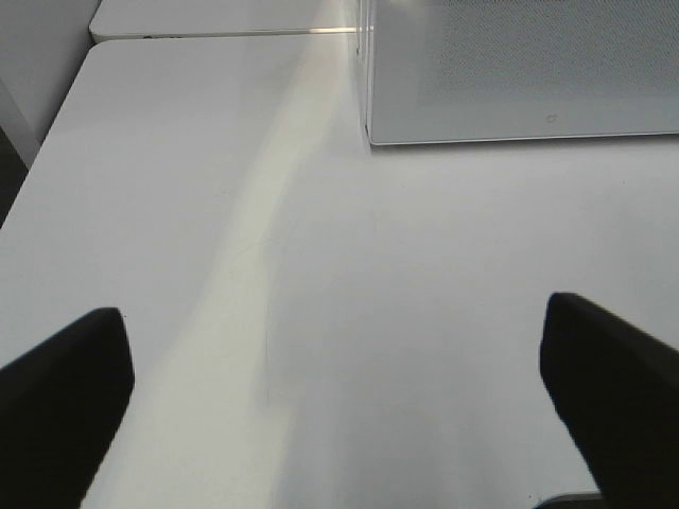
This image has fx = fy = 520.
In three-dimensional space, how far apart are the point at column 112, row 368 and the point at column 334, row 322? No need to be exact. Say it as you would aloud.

Thirty centimetres

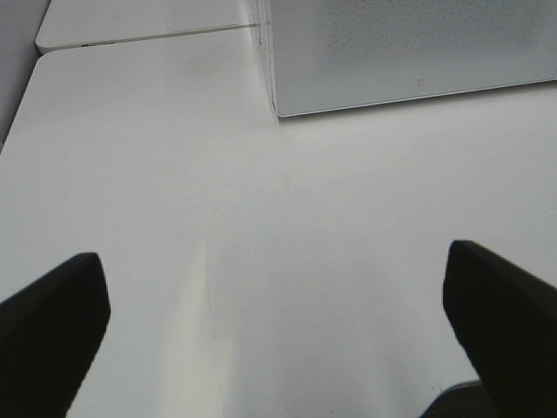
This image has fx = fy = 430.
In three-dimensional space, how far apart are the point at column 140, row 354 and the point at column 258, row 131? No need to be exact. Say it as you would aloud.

Twenty-nine centimetres

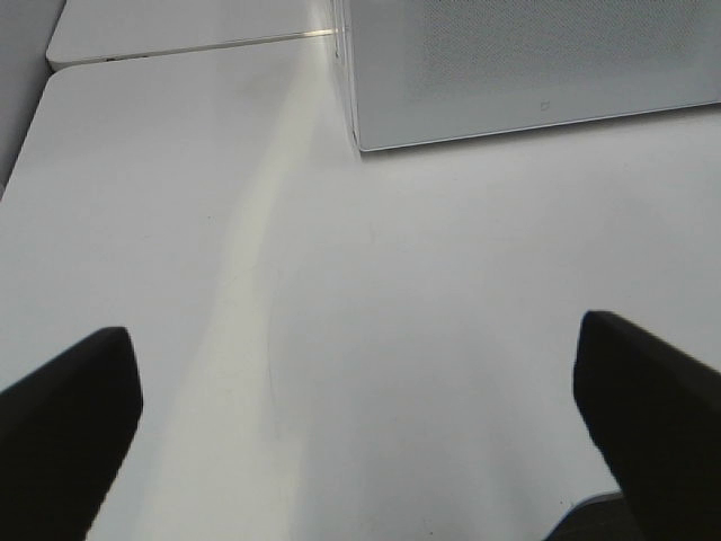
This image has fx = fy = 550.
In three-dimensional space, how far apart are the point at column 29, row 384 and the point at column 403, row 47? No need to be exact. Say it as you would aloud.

Forty-one centimetres

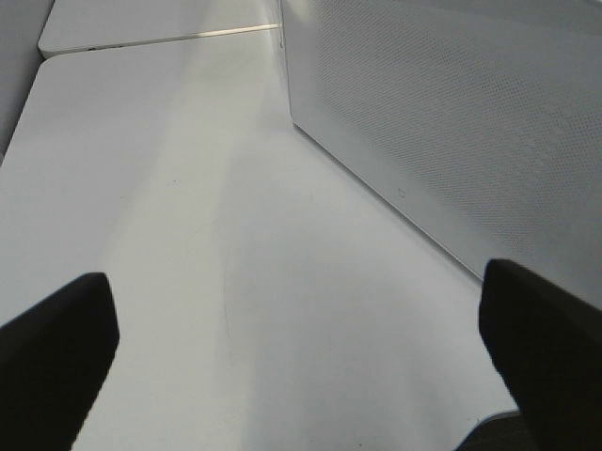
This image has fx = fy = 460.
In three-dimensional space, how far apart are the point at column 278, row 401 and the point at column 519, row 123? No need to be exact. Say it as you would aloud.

Twenty-five centimetres

